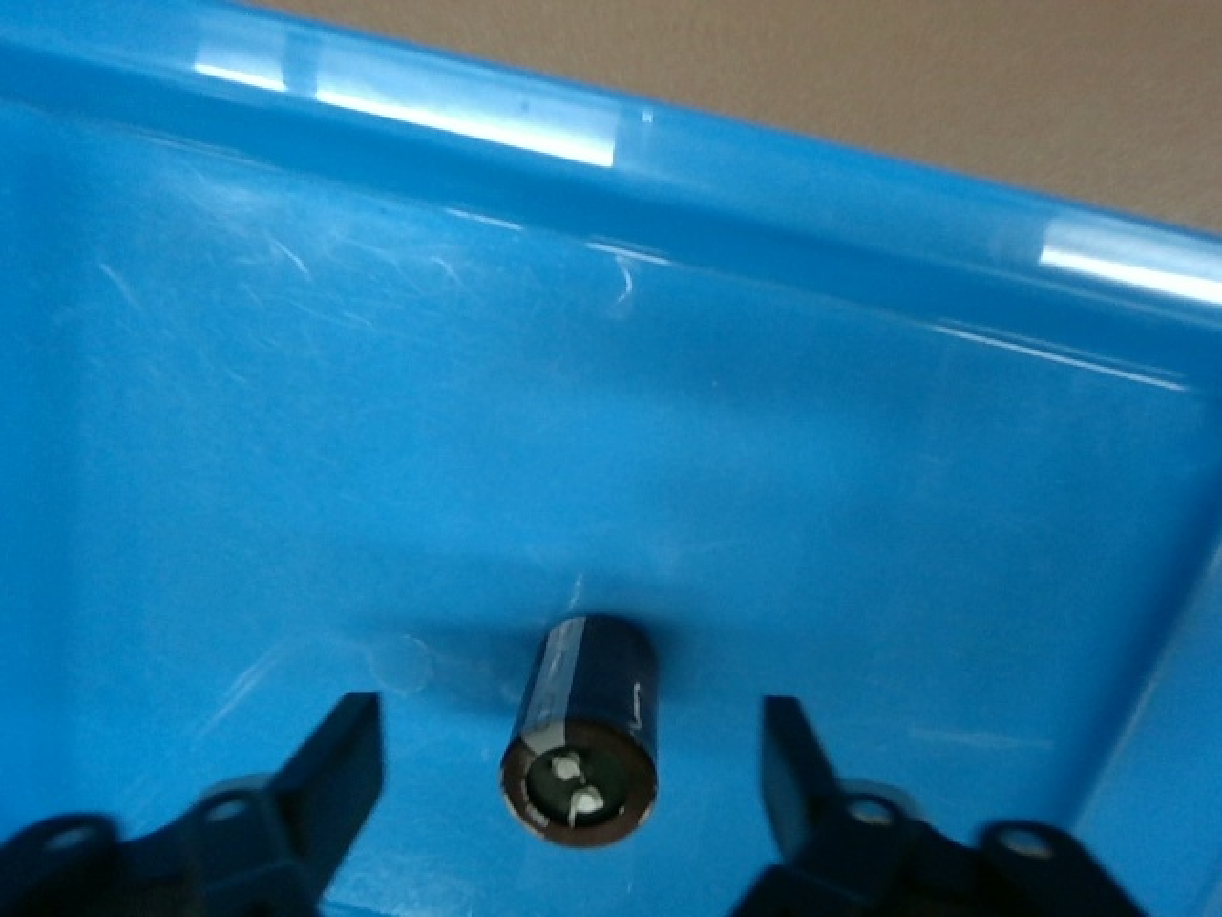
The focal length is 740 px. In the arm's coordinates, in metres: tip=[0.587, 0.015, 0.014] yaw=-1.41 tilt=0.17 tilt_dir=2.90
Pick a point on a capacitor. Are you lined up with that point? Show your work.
Capacitor: at (579, 765)
Going straight down, the gripper lands at: (570, 746)
Error right in the picture ≈ 0.006 m
Error up in the picture ≈ 0.011 m (measured parallel to the ground, though from here the point appears below the landing spot)
Picture right, in the arm's axes = (cos(yaw), sin(yaw)) = (cos(-1.41), sin(-1.41)) = (0.160, -0.987)
Picture up, in the arm's axes = (-sin(yaw), cos(yaw)) = (0.987, 0.160)
Move = error right × picture right + error up × picture up = 0.006 × (0.160, -0.987) + 0.011 × (0.987, 0.160) = (0.012, -0.004) m
New position = tip + move = (0.587, 0.015) + (0.012, -0.004) = (0.599, 0.011) m
Distance to move = √(0.012² + (-0.004)²) = 0.013 m
Lined up (within 0.02 m)? 0.013 < 0.02, so yes
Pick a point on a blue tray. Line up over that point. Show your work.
Blue tray: at (409, 354)
Going straight down, the gripper lands at: (570, 746)
Error right in the picture ≈ -0.033 m
Error up in the picture ≈ 0.085 m
Picture right, in the arm's axes = (cos(yaw), sin(yaw)) = (cos(-1.41), sin(-1.41)) = (0.160, -0.987)
Picture up, in the arm's axes = (-sin(yaw), cos(yaw)) = (0.987, 0.160)
Move = error right × picture right + error up × picture up = -0.033 × (0.160, -0.987) + 0.085 × (0.987, 0.160) = (0.079, 0.046) m
New position = tip + move = (0.587, 0.015) + (0.079, 0.046) = (0.666, 0.061) m
Distance to move = √(0.079² + 0.046²) = 0.091 m
Lined up already (within 0.02 m)? 0.091 ≥ 0.02, so no
